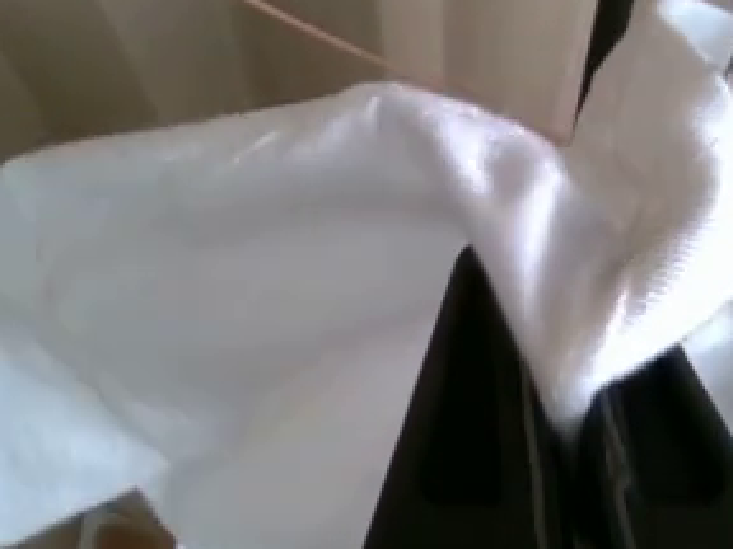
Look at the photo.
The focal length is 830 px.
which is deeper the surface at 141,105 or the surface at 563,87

Looks like the surface at 563,87.

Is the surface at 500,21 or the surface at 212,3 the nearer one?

The surface at 212,3 sits closer.

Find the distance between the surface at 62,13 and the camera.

It's roughly 64.4cm from the lens.

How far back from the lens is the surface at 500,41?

The depth is 91.6cm.

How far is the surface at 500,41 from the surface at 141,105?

My estimate is 40.0cm.

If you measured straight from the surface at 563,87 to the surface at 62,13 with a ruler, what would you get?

About 61.5cm apart.

